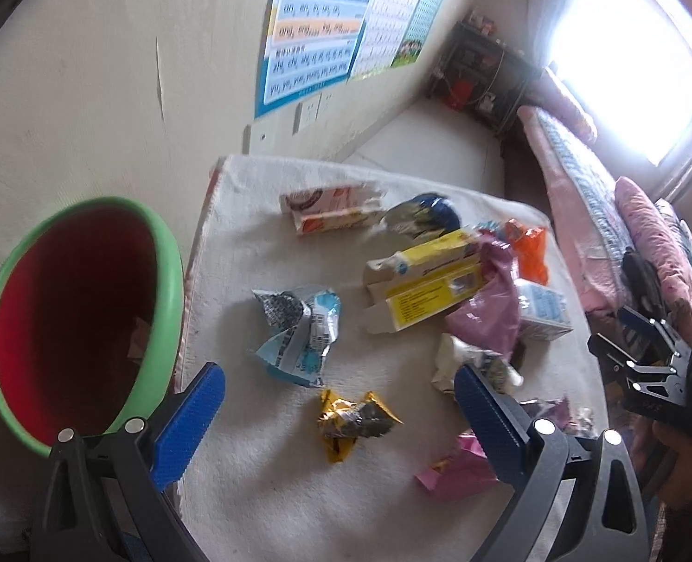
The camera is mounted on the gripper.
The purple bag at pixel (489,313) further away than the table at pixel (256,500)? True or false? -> true
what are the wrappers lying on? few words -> a table with a pale cloth cover
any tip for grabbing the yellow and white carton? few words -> grip lightly across its narrow sides, thin card crushes easily
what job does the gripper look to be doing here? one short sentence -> It seems to be clearing used wrappers and boxes off the table into the bin.
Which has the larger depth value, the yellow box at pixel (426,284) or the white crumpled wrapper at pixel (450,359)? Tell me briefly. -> Probably the yellow box.
